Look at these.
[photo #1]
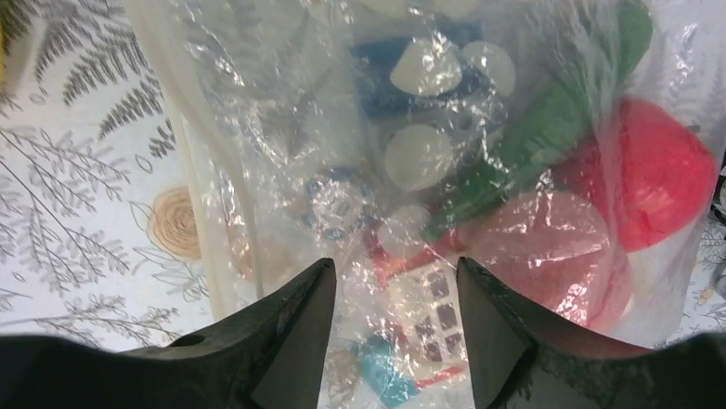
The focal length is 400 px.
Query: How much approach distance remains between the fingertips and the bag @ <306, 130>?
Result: roughly 8.1 cm
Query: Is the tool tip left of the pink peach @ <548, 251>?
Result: yep
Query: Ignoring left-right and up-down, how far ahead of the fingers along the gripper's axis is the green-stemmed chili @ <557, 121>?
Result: roughly 6.3 cm
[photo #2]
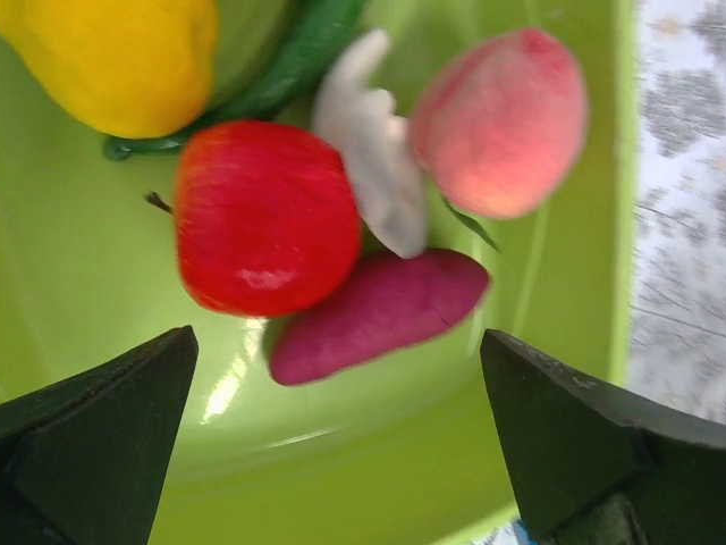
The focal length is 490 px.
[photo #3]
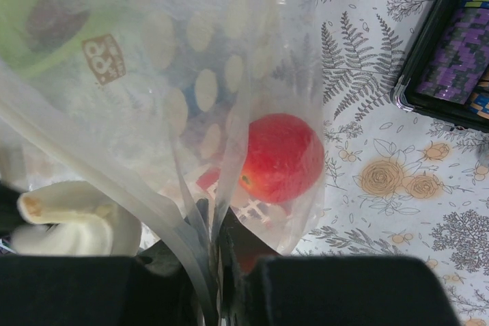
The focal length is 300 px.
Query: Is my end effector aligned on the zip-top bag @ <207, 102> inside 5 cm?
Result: nope
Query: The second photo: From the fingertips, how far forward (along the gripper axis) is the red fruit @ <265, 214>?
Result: roughly 4.1 cm
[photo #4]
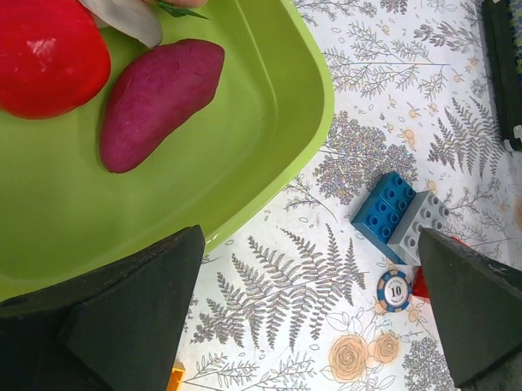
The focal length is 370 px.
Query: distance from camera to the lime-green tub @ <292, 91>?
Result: roughly 28.5 cm
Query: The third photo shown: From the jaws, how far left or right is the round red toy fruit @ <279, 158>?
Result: right: 5.6 cm
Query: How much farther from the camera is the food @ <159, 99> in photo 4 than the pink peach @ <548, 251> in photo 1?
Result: 7.0 cm
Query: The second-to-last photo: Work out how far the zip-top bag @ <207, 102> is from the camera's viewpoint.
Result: roughly 31.7 cm
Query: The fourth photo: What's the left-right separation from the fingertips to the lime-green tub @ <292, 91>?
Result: left: 1.5 cm
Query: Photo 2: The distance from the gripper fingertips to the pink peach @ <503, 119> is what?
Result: roughly 10.2 cm
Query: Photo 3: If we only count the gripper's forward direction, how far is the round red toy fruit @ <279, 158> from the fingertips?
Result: roughly 8.1 cm
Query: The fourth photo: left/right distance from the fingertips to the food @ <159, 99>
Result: left: 9.9 cm
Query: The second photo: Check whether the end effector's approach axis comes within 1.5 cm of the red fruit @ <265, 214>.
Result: nope
